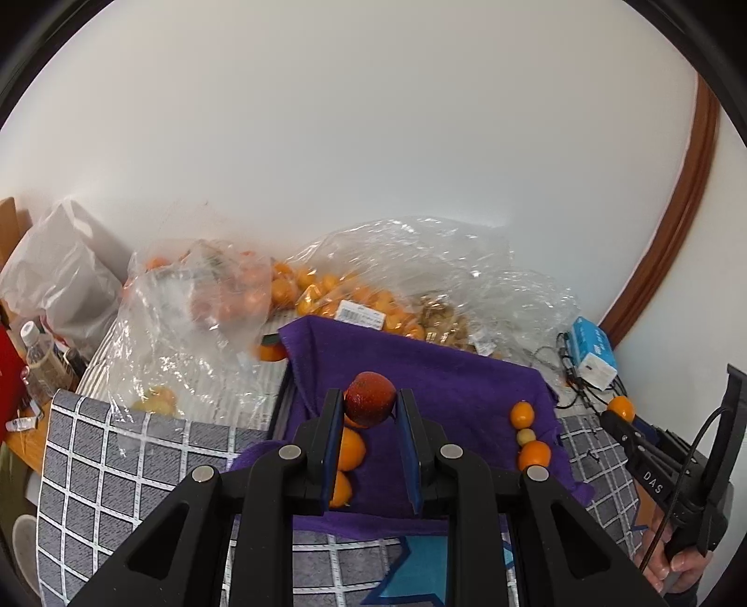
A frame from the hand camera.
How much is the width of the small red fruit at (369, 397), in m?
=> 0.02
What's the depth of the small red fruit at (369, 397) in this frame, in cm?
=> 11
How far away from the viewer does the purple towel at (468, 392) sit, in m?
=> 0.33
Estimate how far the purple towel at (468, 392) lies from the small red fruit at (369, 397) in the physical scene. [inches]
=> 10
